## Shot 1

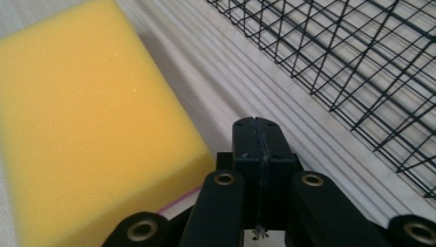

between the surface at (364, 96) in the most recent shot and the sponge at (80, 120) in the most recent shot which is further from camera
the surface at (364, 96) in the most recent shot

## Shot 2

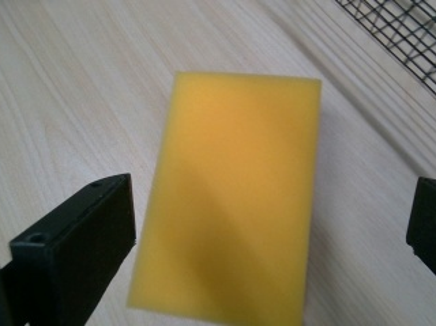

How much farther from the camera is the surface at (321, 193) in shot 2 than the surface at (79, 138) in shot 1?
47 millimeters

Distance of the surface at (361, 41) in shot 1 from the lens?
139 millimeters

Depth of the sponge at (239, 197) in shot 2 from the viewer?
124 millimeters

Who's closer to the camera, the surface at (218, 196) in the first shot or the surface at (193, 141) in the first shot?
the surface at (218, 196) in the first shot

